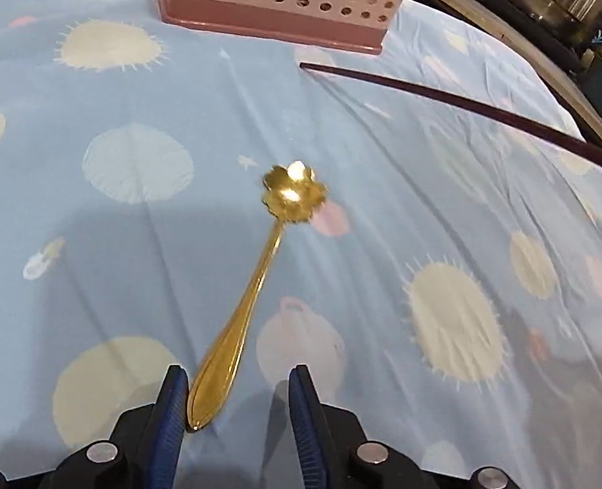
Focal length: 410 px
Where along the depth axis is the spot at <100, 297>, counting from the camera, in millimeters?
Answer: Somewhere near 123mm.
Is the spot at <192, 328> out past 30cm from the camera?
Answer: No.
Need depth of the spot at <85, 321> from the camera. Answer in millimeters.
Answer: The camera is 116mm from the spot at <85, 321>.
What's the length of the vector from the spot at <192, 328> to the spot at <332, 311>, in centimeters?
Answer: roughly 5.4cm
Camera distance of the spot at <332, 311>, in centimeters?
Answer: Roughly 15.5cm.
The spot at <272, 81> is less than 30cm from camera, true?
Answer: Yes.
